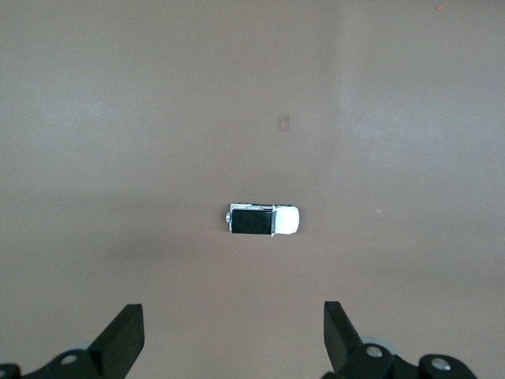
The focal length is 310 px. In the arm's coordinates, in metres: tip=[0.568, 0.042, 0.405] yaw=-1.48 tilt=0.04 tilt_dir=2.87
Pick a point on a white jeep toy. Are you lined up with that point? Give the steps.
White jeep toy: pixel (263, 221)
Where the gripper would land: (252, 199)
Error right in the image ~ 0.019 m
Error up in the image ~ -0.035 m
Image right, in the arm's axes = (cos(yaw), sin(yaw)) = (cos(-1.48), sin(-1.48)) = (0.091, -0.996)
Image up, in the arm's axes = (-sin(yaw), cos(yaw)) = (0.996, 0.091)
Move = error right * image right + error up * image up = 0.019 * (0.091, -0.996) + (-0.035) * (0.996, 0.091) = (-0.033, -0.022) m
Target = tip + move = (0.568, 0.042) + (-0.033, -0.022) = (0.535, 0.020) m
Distance to move = sqrt((-0.033)**2 + (-0.022)**2) = 0.040 m
Lined up (within 0.02 m)? 0.040 >= 0.02, so no
